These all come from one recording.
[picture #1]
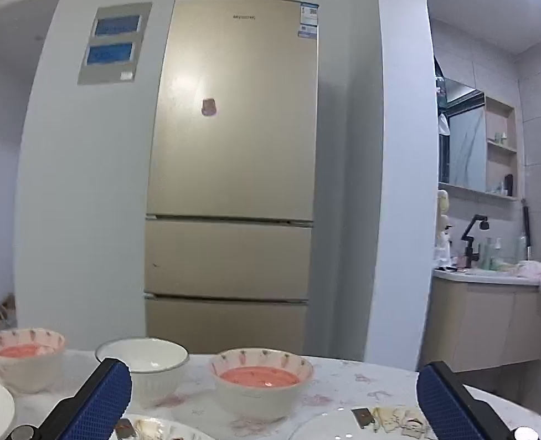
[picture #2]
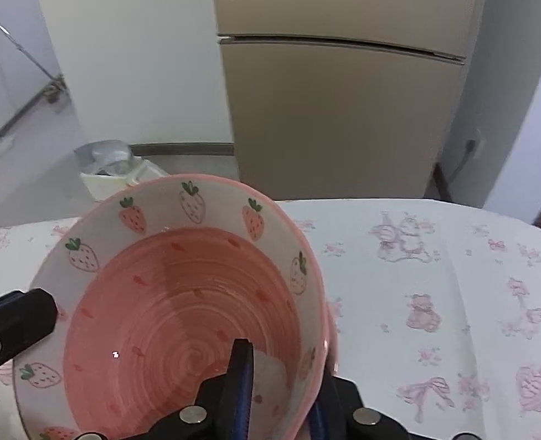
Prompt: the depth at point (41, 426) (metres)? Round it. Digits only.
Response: 0.1

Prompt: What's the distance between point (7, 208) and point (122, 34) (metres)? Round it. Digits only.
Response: 1.1

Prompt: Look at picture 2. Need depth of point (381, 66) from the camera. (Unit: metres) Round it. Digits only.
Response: 0.6

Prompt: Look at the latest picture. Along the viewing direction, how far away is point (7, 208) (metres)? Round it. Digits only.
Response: 1.5

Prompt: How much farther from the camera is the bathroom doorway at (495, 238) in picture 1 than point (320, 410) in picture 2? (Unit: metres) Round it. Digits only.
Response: 1.5

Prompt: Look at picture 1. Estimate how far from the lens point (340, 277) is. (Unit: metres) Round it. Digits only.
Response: 1.6

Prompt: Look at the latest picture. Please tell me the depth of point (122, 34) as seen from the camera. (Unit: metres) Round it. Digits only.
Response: 1.2

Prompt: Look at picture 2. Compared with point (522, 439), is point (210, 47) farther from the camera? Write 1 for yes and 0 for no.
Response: 1

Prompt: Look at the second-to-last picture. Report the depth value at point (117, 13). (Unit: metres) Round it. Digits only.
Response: 1.5

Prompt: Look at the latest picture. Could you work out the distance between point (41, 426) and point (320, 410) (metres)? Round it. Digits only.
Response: 0.1

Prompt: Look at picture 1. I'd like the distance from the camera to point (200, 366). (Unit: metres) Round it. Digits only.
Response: 0.5

